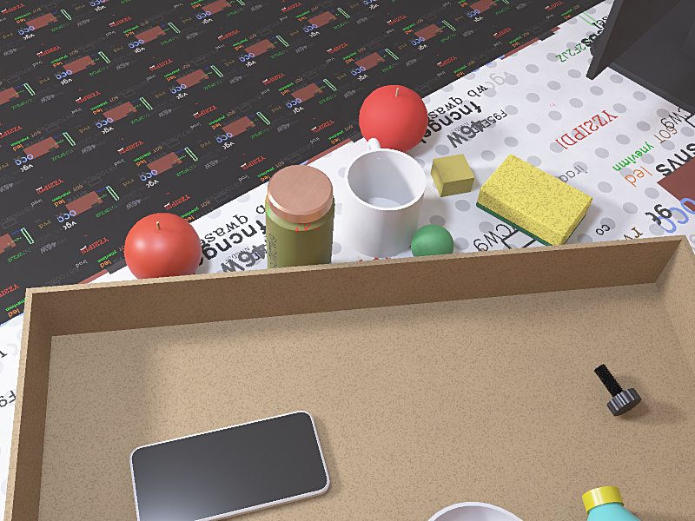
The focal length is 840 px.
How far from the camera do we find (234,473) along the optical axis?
697mm

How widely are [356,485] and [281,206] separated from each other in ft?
0.80

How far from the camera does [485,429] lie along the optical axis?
2.435ft

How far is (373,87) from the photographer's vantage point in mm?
1877

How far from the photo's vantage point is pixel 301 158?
174.0 centimetres

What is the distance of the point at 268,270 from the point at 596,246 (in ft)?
0.99

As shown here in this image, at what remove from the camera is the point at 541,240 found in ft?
2.85

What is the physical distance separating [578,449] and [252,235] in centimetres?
37.5

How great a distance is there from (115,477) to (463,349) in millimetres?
329

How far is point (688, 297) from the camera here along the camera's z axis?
0.79 meters

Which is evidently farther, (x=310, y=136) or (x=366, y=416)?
(x=310, y=136)

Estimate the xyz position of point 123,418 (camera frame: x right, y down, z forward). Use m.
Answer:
(-0.194, 0.137, 0.729)

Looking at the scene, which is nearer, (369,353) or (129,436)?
(129,436)

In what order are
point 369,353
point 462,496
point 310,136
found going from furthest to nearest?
point 310,136
point 369,353
point 462,496

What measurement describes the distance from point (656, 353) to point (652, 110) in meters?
0.34

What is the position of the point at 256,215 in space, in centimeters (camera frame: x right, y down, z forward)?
(-9.4, -4.7, 87.2)

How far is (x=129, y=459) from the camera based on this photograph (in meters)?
0.70

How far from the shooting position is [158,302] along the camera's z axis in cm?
75.2

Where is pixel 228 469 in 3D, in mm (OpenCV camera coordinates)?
(-100, 174, 699)

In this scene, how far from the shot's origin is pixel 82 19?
1957 mm

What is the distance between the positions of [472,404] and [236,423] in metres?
0.21

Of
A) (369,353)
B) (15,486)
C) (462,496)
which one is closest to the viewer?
(15,486)

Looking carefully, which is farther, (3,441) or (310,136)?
(310,136)
